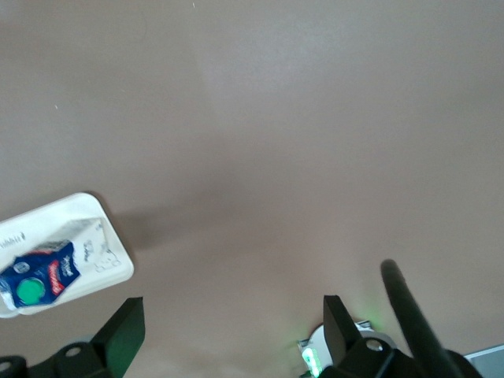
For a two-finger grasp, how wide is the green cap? 1.4 inches
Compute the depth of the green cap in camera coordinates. Estimated at 18.5 inches.
